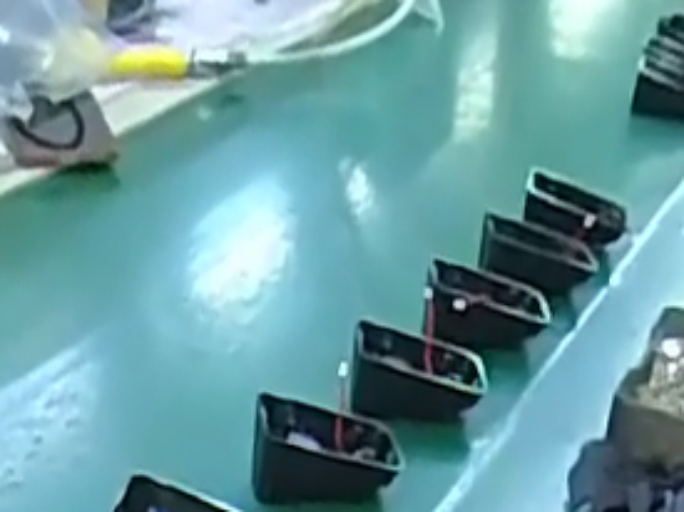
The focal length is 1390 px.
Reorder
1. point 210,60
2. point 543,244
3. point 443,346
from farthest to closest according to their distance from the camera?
point 210,60 > point 543,244 > point 443,346

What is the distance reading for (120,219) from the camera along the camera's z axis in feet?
3.530

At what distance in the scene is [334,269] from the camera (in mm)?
995

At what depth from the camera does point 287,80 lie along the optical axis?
1258 mm

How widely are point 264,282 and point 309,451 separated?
0.380m

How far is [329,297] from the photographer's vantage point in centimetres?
101.3

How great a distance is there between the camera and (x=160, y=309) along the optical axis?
3.594ft

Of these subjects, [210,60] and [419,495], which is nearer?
[419,495]

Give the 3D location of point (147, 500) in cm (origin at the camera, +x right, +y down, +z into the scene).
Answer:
(-8.2, 10.4, 58.1)

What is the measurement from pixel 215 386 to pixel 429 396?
391 millimetres

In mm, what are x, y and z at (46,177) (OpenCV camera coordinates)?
(-219, -58, 1017)

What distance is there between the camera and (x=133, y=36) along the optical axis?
1330mm

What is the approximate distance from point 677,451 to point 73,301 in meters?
0.555

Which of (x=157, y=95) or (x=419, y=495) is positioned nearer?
(x=419, y=495)

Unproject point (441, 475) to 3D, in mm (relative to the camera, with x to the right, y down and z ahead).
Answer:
(49, 110, 698)

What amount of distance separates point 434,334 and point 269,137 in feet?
1.995

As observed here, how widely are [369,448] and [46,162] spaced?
488 mm

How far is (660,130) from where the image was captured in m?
1.256

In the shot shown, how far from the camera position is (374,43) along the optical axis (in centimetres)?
140.9

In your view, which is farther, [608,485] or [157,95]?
[157,95]

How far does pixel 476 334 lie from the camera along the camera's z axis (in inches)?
31.05

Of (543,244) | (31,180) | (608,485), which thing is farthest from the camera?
(31,180)

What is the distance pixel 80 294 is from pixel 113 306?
3.5 cm
